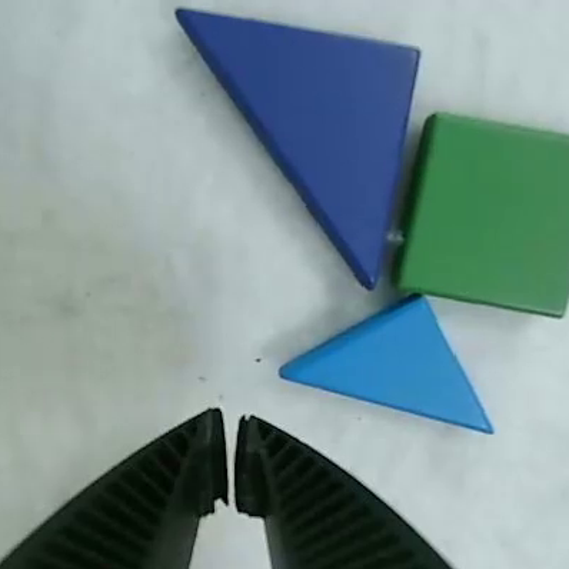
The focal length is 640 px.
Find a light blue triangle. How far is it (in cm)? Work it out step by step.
Position in the image: (399, 369)
Edge pixels: (384, 405), (413, 296)
Span in pixels = √((413 - 384)² + (405 - 296)²) = 113 px
Real span ≈ 2.4 cm
Depth = focal length · real span / span in pixels = 640 · 2.4 / 113 = 13.6 cm
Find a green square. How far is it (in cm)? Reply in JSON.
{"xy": [502, 213], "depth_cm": 12.9}
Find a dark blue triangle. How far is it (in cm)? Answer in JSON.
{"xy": [320, 120], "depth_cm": 12.8}
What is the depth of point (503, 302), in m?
0.133
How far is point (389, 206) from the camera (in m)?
0.132
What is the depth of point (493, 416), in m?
0.147
